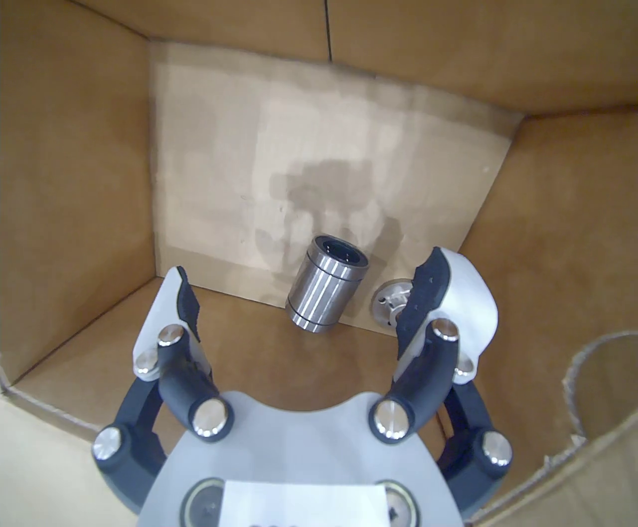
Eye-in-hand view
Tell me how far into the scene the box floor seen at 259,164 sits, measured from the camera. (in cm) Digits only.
19.8
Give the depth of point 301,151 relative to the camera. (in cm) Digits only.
19.0
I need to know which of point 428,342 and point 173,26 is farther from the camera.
point 173,26
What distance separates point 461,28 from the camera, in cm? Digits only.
8.5
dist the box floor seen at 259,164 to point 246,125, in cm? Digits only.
3.1
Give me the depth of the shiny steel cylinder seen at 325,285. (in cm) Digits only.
17.0
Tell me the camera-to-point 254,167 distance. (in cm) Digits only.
19.9
